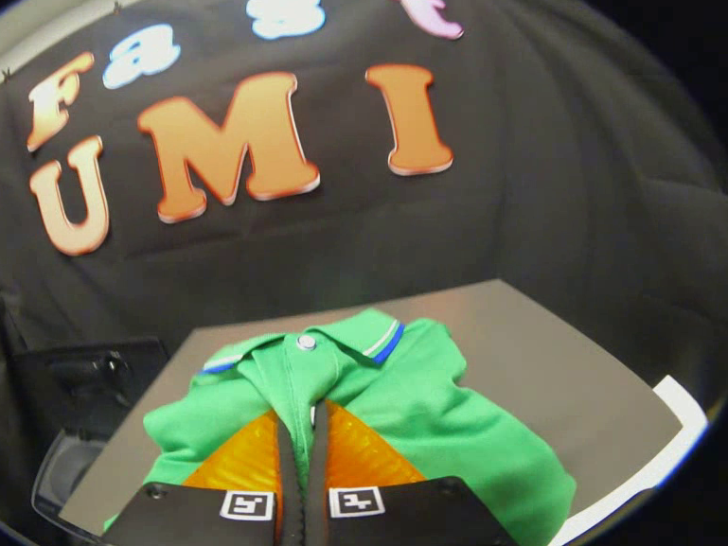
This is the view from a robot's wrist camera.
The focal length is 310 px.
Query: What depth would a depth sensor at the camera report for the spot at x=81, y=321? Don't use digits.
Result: Sixty-four centimetres.
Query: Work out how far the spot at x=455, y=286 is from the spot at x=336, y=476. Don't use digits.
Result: Seventy-three centimetres.
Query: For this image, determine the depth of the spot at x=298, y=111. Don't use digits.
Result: Fifty-seven centimetres.
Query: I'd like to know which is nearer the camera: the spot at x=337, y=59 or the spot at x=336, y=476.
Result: The spot at x=336, y=476.
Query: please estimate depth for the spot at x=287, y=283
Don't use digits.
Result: Sixty-nine centimetres.
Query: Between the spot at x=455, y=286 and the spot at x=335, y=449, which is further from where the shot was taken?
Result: The spot at x=455, y=286.
